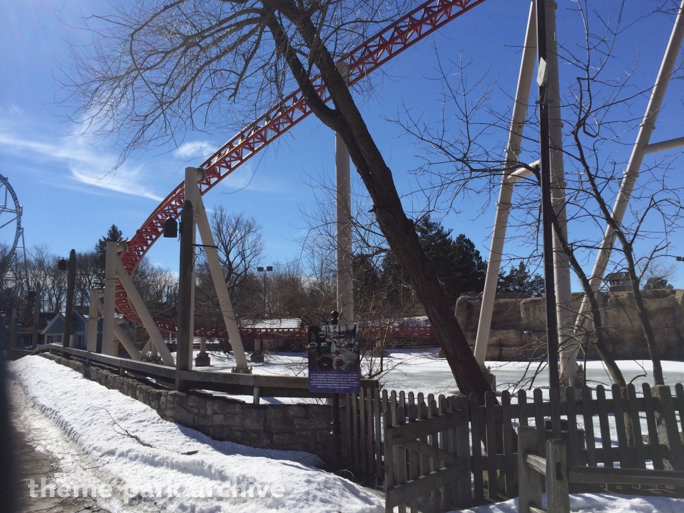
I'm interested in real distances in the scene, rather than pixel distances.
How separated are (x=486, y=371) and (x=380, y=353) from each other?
361cm

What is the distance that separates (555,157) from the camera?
7.75 metres

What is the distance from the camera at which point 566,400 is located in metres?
5.07

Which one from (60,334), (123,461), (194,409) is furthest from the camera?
(60,334)

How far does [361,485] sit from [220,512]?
1.68 metres

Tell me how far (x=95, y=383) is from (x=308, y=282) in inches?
235

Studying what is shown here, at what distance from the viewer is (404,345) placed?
2720cm

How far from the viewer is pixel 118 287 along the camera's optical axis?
79.4 ft

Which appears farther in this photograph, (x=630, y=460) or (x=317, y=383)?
(x=317, y=383)

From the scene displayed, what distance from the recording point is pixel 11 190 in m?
62.1

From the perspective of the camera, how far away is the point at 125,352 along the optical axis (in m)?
40.9

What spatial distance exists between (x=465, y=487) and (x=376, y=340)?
14.7 ft

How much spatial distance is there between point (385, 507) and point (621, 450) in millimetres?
2270

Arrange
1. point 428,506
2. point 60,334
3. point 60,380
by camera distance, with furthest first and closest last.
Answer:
point 60,334 → point 60,380 → point 428,506

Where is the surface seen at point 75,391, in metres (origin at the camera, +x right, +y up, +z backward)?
(-5.93, -3.00, -11.91)

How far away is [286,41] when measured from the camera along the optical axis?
6.45 m

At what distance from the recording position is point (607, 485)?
5.09 m

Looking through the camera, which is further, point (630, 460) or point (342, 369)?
point (342, 369)

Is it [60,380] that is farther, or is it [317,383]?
[60,380]

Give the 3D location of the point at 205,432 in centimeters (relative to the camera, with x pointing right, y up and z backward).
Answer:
(-201, -259, -788)

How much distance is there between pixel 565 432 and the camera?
498 cm

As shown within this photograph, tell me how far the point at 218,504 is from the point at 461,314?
70.6 feet

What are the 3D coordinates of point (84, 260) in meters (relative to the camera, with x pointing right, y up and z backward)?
(-28.89, -0.49, -60.12)
